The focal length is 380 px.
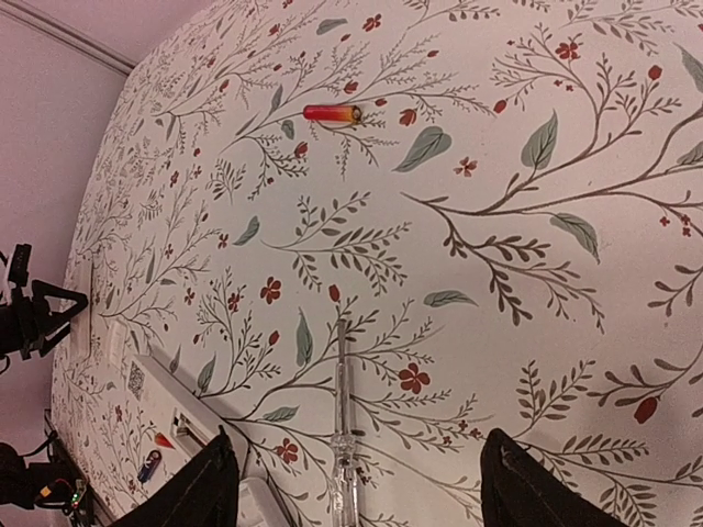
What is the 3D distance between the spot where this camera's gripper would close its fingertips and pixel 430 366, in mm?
74

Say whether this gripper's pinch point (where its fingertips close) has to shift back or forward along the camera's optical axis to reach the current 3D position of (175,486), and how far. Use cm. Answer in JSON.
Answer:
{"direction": "back", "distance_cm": 2.9}

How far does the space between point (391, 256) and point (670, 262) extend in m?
0.128

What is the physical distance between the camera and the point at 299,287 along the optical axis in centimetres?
21.2

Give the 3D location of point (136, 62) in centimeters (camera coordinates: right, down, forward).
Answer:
(-46.3, -42.6, 63.1)

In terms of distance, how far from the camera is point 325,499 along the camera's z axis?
0.170 m

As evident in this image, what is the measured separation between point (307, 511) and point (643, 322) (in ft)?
0.617

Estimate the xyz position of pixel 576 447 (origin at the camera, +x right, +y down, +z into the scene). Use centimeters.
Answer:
(8.7, 7.2, 11.6)

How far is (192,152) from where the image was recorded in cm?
32.8

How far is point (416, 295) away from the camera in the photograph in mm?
171

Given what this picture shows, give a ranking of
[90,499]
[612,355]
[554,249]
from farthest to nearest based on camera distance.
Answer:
1. [90,499]
2. [554,249]
3. [612,355]

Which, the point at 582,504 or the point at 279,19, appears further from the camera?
the point at 279,19

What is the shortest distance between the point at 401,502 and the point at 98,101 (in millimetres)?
848

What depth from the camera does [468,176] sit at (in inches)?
6.67

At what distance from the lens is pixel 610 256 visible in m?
0.126

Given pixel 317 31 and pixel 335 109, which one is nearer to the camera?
pixel 335 109

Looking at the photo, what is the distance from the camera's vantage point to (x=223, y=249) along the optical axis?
26.0cm

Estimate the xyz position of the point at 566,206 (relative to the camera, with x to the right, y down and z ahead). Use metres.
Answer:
(0.090, -0.023, 0.141)

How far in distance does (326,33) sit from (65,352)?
58.1 centimetres

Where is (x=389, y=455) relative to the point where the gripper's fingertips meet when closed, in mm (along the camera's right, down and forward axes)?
(15, 38, 65)

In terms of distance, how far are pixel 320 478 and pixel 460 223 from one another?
0.148 m

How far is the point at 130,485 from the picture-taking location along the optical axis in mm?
282

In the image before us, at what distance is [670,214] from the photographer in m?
0.114

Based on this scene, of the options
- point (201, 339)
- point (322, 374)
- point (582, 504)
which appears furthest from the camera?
point (201, 339)

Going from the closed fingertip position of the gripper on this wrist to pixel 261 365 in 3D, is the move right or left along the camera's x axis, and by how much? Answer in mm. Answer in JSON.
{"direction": "left", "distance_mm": 56}

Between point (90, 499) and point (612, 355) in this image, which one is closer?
point (612, 355)

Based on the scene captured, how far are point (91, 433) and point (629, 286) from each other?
1.756ft
